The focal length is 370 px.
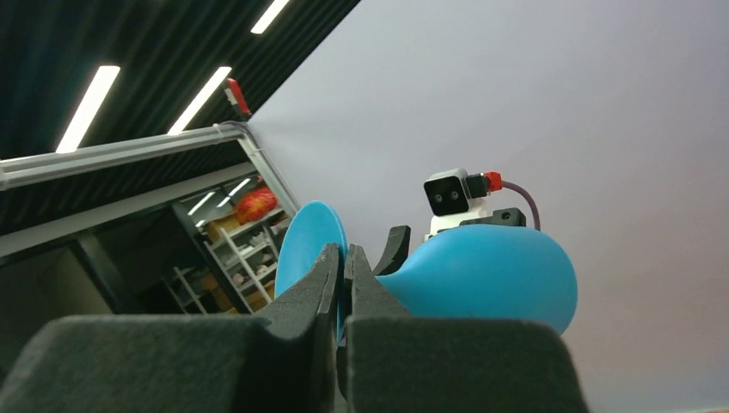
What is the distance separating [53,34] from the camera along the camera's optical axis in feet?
6.136

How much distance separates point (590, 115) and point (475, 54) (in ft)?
0.706

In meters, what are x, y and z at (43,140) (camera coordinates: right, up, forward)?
(-2.104, 0.422, 2.422)

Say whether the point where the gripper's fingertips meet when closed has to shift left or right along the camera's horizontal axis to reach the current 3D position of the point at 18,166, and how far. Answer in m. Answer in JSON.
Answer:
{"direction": "left", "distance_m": 0.501}

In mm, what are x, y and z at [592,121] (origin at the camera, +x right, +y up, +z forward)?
(381, 136, 602)

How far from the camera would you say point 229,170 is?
4991 millimetres

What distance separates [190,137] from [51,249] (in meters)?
4.082

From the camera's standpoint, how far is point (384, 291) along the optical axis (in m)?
0.094

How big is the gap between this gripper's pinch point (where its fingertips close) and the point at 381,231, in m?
0.704

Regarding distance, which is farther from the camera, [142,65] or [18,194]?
[18,194]

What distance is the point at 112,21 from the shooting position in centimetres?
200.4

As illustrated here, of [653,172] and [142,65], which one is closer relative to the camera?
[653,172]

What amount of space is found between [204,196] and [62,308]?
1896 millimetres

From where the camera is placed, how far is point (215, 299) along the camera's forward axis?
4.685 metres

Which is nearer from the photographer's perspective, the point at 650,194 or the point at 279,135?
the point at 650,194

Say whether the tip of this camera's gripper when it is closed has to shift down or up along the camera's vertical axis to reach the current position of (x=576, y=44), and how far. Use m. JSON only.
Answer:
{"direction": "up", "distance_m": 0.272}

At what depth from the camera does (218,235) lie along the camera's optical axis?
4474mm

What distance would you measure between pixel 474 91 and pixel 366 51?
0.753ft

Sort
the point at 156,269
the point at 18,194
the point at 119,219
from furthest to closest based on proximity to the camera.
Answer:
the point at 156,269 → the point at 119,219 → the point at 18,194

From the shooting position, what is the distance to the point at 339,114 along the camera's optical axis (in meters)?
0.804

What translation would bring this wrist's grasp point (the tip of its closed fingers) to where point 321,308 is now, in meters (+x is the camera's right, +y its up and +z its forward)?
(-0.003, -0.004, -0.066)

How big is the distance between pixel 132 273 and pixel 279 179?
493.1 cm

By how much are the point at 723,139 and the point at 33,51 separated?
2676mm

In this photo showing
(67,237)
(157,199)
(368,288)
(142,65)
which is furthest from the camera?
(157,199)

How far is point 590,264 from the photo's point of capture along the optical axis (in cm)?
67.2

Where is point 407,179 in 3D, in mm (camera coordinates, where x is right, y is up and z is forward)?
(99, 53, 782)

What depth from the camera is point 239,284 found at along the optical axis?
4.498 m
